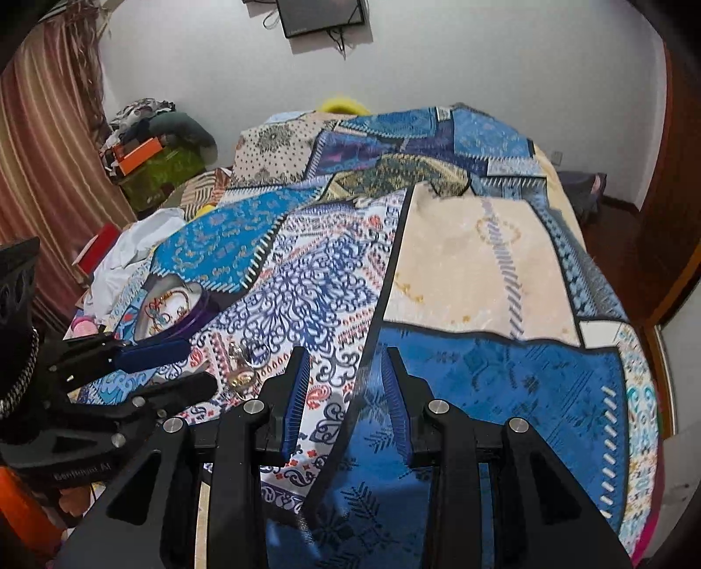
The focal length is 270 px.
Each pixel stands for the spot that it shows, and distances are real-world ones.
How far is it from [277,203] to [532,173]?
48.5 centimetres

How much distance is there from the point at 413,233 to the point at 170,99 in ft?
6.517

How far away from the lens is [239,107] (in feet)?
4.163

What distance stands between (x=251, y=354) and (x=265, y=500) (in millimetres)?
107

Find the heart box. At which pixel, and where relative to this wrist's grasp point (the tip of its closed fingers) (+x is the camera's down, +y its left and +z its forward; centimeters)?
[175, 311], offset (-1.3, 18.2, 12.7)

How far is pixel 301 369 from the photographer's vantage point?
101 millimetres

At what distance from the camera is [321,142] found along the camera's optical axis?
587 millimetres

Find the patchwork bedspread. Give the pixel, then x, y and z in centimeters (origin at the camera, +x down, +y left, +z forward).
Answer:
[473, 272], at (-1.5, -11.3, 21.2)

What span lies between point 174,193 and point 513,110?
1761 millimetres

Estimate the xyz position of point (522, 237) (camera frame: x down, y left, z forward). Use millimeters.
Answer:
(-54, -189, 235)

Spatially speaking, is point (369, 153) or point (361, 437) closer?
point (361, 437)

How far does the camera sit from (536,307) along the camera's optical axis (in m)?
0.176

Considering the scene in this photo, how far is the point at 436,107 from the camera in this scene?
2.053ft

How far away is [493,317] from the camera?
172mm

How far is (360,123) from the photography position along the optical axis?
640mm

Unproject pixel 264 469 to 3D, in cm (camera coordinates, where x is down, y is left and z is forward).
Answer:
(9.4, 4.0, 11.4)

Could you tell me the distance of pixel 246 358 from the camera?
184 mm

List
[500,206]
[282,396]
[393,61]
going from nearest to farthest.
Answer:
[282,396] < [500,206] < [393,61]

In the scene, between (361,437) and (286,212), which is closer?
(361,437)
